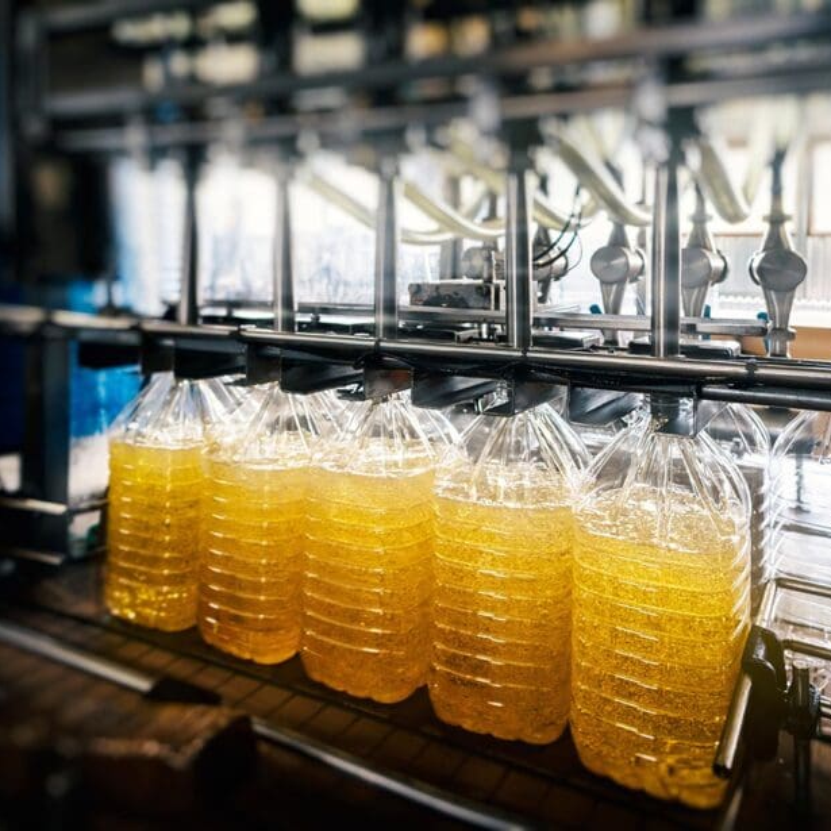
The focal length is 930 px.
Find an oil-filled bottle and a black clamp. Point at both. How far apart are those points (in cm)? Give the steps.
Oil-filled bottle: pixel (660, 608), depth ≈ 81.6 cm
Black clamp: pixel (774, 696), depth ≈ 79.4 cm
Offset in the image plane ≈ 11.8 cm
Depth offset = 81.6 - 79.4 = 2.2 cm
Total distance = √(offset in the image plane² + depth offset²) = √(11.8² + 2.2²) = 12.0 cm
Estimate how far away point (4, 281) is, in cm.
67.4
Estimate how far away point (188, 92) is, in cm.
62.5
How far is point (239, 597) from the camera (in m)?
0.99
